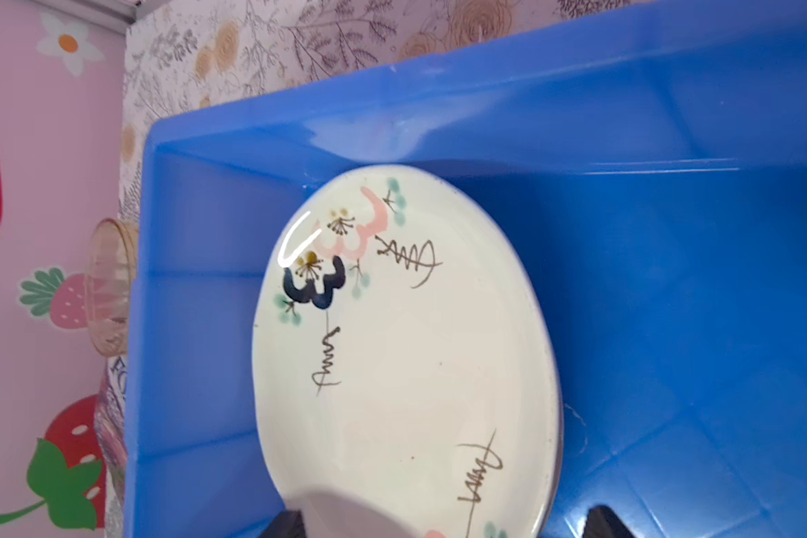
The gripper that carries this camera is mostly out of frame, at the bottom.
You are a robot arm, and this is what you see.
Operator: How far forward until the jaws are level with the pale floral plate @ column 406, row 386?
Robot: Roughly 11.7 centimeters
Operator: In this wrist-cam shot, is the pale floral plate right of the fingers? (Y/N)
Robot: N
